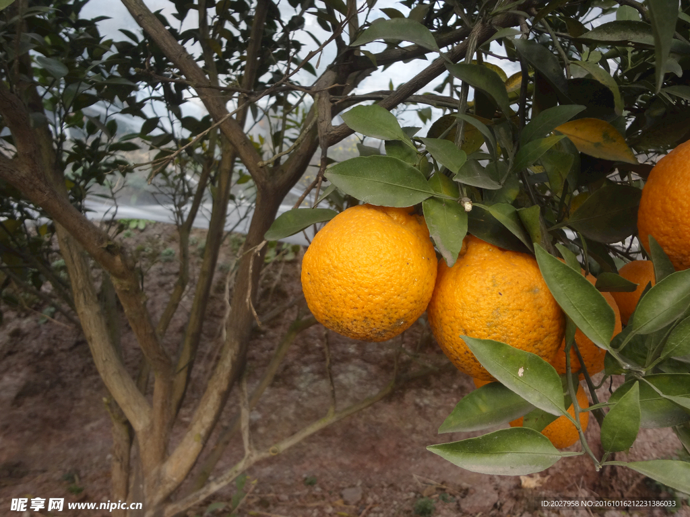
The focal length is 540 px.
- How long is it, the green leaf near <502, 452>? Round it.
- ~8 cm
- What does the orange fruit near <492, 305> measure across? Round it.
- ~8 cm
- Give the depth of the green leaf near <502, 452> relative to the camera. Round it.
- ~28 cm
